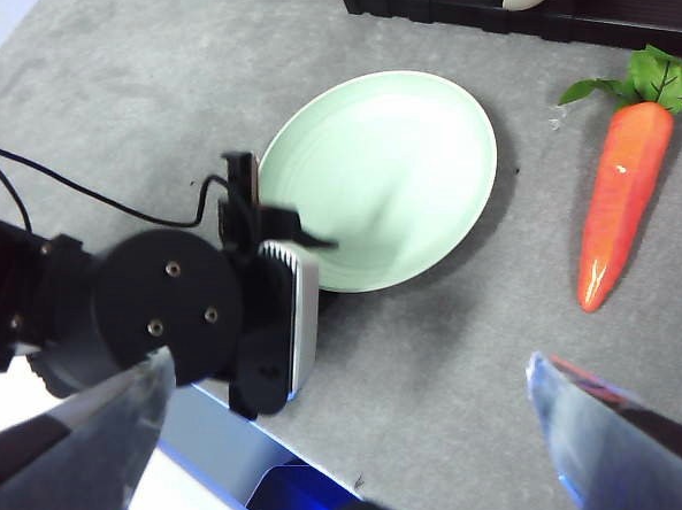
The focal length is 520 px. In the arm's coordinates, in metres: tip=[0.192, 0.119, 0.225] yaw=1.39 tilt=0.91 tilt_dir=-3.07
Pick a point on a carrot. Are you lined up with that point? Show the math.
Carrot: pixel (659, 82)
Spot straight below the gripper: (458, 475)
Gap right in the image ≈ 0.158 m
Gap up in the image ≈ 0.235 m
Image right, in the arm's axes = (cos(yaw), sin(yaw)) = (cos(1.39), sin(1.39)) = (0.180, 0.984)
Image up, in the arm's axes = (-sin(yaw), cos(yaw)) = (-0.984, 0.180)
Move = gap right × image right + gap up × image up = 0.158 × (0.180, 0.984) + 0.235 × (-0.984, 0.180) = (-0.203, 0.198) m
Goal = tip + move = (0.192, 0.119) + (-0.203, 0.198) = (-0.011, 0.317) m
Distance to move = √((-0.203)² + 0.198²) = 0.284 m
Lined up (within 0.02 m)? 0.284 ≥ 0.02, so no
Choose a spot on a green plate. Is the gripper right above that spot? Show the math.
Green plate: pixel (385, 160)
Spot straight below the gripper: (458, 475)
Gap right in the image ≈ -0.038 m
Gap up in the image ≈ 0.244 m
Image right, in the arm's axes = (cos(yaw), sin(yaw)) = (cos(1.39), sin(1.39)) = (0.180, 0.984)
Image up, in the arm's axes = (-sin(yaw), cos(yaw)) = (-0.984, 0.180)
Move = gap right × image right + gap up × image up = -0.038 × (0.180, 0.984) + 0.244 × (-0.984, 0.180) = (-0.247, 0.007) m
Goal = tip + move = (0.192, 0.119) + (-0.247, 0.007) = (-0.055, 0.126) m
Distance to move = √((-0.247)² + 0.007²) = 0.247 m
Lined up (within 0.02 m)? 0.247 ≥ 0.02, so no
